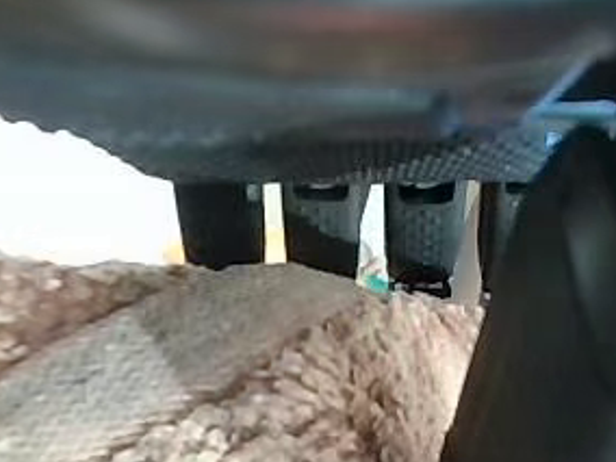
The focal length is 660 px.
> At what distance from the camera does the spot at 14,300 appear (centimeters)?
About 8.8 centimeters
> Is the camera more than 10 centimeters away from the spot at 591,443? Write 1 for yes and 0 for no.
0
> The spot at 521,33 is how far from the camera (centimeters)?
About 5.3 centimeters
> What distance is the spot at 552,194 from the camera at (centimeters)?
About 5.7 centimeters
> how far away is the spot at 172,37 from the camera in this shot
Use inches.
About 2.2 inches
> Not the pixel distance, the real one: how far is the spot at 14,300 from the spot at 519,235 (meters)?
About 0.064 meters
